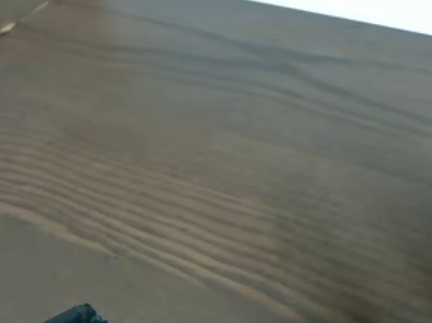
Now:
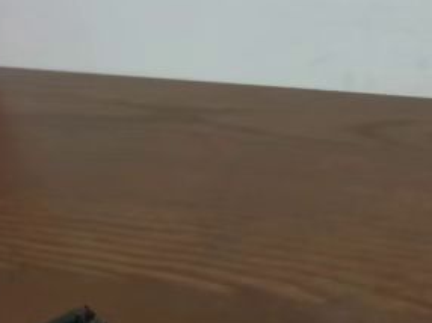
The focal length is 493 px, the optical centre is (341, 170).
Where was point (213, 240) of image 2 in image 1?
[289, 248]
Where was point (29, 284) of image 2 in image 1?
[121, 275]
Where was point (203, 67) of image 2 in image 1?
out of view
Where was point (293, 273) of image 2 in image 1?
[362, 307]
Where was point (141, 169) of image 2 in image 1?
[228, 138]
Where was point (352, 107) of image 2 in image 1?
out of view
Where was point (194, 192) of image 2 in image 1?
[276, 178]
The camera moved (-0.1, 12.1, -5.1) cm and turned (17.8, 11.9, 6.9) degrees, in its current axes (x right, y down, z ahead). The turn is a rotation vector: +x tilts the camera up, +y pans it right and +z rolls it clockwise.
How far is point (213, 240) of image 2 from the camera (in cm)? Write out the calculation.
In image 1: (289, 248)
Lens distortion: small
Without the rotation = (289, 248) rotated by (-17.8, -11.9, -6.9) degrees = (191, 441)
Parallax in y = 441 - 240 = 201 px
Pixels from centre = 441 - 170 = 271 px
Depth = (focal length * move down - pixels from centre * move ahead) / parallax = (493 * 12.1 - 271 * (-5.1)) / 201 = (5965.3 - (-1382.1)) / 201 = 7347.4 / 201 = 36.6 cm
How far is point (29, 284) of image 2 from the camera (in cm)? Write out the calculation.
In image 1: (121, 275)
Lens distortion: too large to triangulate
Estimated depth ~ 32.2 cm
